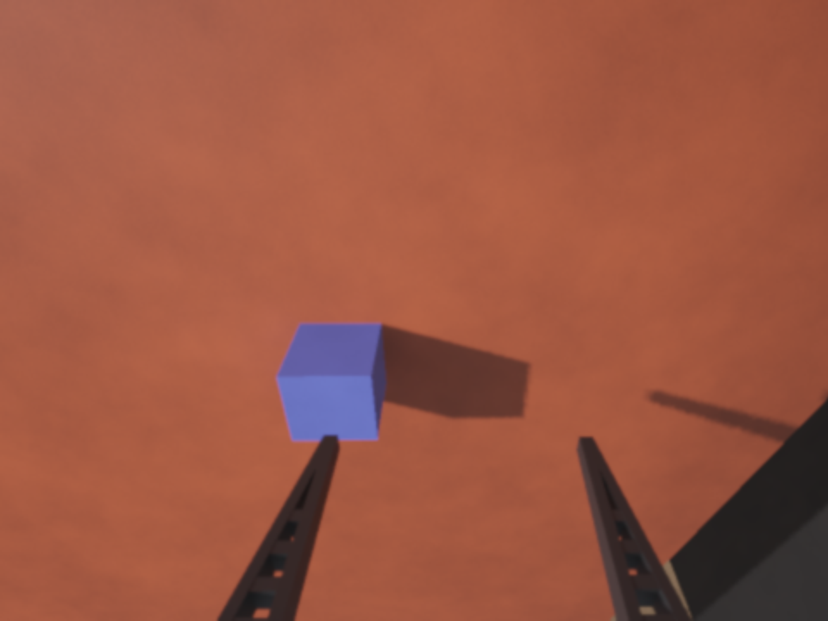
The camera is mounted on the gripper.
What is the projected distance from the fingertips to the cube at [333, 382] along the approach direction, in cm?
~3.2 cm
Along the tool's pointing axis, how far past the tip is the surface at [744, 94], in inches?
~2.7 in
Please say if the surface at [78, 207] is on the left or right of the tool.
left
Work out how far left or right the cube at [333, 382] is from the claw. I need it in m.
0.045 m left
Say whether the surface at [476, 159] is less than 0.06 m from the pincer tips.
no
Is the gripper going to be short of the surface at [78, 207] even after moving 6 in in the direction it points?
no
